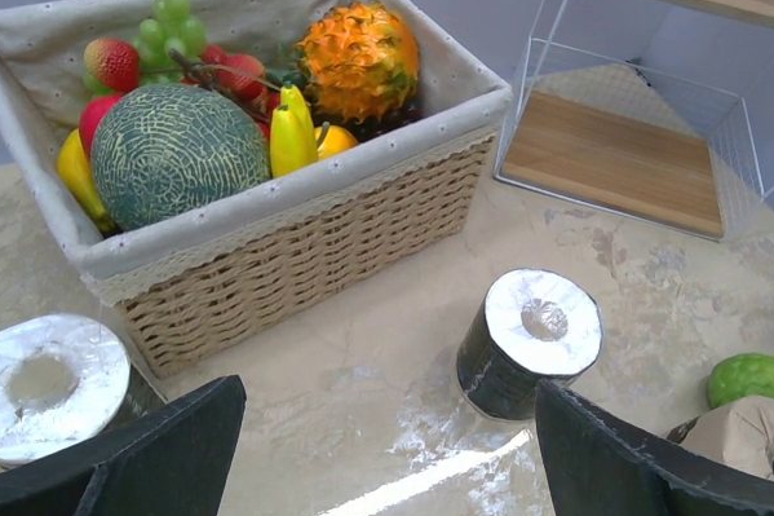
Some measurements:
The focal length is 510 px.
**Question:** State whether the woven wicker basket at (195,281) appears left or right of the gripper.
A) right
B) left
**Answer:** B

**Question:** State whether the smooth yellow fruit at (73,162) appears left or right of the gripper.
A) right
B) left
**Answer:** B

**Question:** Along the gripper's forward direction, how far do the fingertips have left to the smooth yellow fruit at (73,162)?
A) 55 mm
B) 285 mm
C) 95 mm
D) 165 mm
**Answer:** B

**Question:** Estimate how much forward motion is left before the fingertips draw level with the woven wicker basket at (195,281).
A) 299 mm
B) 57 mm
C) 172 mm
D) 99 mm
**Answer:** C

